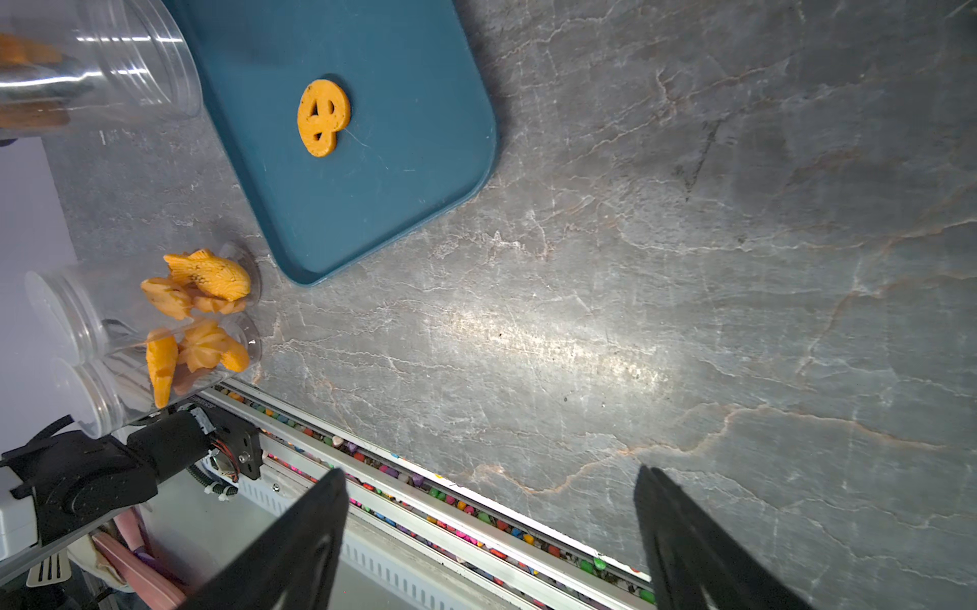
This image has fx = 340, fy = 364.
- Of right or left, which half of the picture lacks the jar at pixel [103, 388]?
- Right
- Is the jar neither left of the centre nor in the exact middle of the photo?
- No
